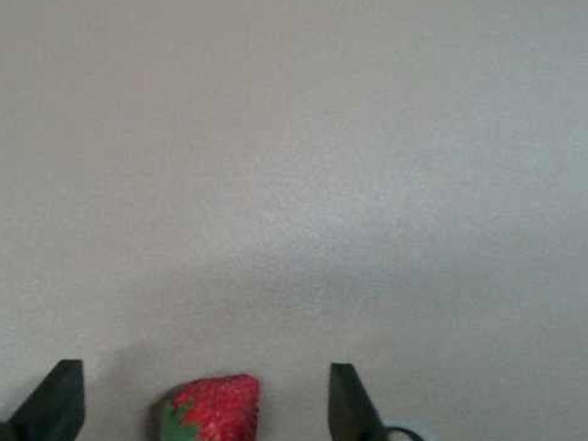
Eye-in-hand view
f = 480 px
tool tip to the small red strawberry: 0.9 cm
